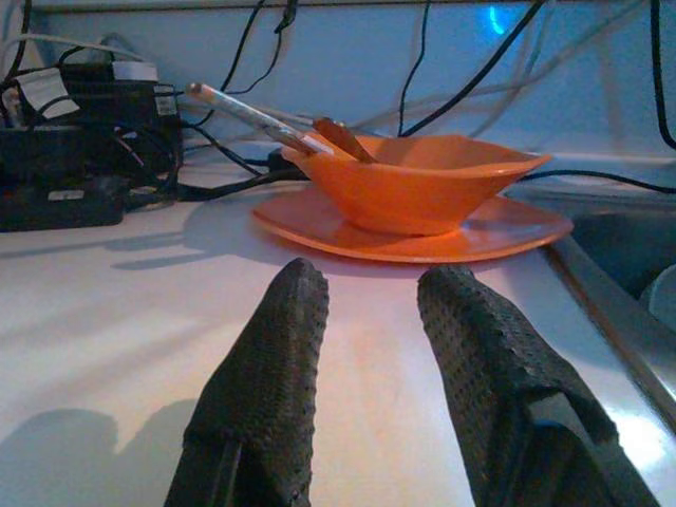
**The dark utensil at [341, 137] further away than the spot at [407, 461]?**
yep

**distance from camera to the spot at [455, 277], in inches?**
3.6 inches

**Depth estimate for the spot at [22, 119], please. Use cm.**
44.6 centimeters

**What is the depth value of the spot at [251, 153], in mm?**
548 millimeters

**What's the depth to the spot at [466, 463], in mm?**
75 millimeters

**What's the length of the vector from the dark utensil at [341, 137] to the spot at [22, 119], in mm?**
392 millimeters

